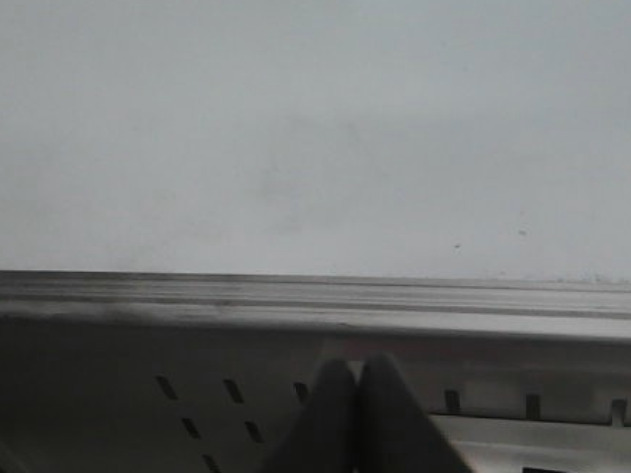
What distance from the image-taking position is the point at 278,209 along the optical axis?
10.13 inches

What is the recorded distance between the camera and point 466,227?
238 millimetres

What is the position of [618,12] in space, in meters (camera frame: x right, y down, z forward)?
(0.101, -0.074, 0.227)

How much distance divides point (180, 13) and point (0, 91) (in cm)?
8.1

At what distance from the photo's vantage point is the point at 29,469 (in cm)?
49.7

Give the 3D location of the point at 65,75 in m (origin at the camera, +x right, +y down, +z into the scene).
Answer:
(-0.098, -0.063, 0.285)

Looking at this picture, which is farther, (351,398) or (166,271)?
(166,271)

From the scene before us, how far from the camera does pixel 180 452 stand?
447 mm

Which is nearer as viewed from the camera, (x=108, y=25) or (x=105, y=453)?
(x=108, y=25)

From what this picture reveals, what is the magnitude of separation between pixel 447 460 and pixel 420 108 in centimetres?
17.9

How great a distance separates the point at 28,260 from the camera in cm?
28.4

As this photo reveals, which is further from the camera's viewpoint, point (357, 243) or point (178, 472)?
point (178, 472)

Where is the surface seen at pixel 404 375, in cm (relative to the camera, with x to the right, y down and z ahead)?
(4.5, 7.1, 35.7)

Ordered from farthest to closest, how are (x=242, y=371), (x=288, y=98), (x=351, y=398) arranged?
(x=242, y=371)
(x=288, y=98)
(x=351, y=398)

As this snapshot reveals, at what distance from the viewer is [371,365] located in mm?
110

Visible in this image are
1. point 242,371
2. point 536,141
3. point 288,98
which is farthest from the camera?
point 242,371

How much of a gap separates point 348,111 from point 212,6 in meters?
0.07

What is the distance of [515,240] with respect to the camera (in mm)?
233

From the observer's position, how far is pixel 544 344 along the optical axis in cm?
22.8

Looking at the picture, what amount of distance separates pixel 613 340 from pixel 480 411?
154mm

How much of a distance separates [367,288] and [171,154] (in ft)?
0.30

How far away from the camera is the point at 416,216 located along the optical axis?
243 mm

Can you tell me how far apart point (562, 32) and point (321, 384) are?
179 mm
